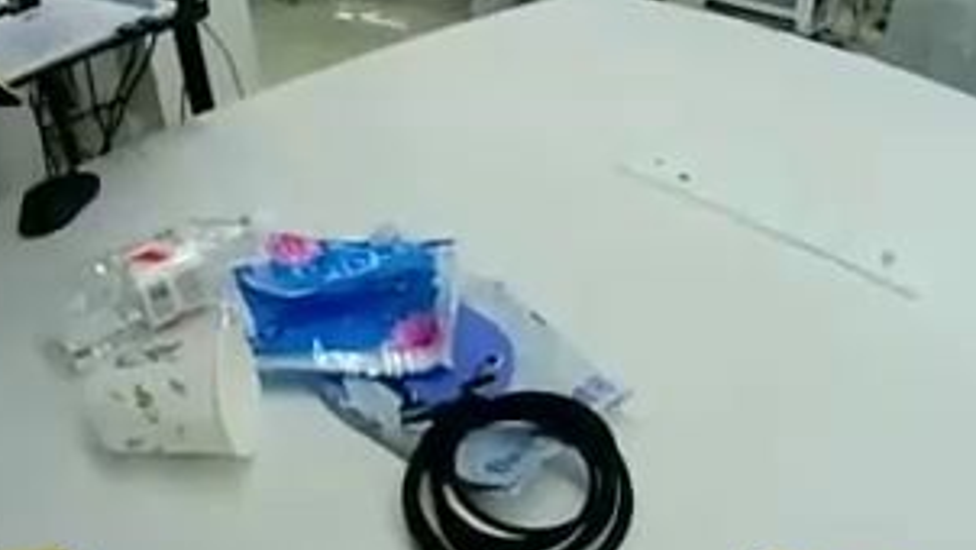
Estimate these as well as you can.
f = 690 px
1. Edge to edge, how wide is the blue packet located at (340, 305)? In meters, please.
I'd say 0.128 m.
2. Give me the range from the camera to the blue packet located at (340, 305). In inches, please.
Around 16.2 in.
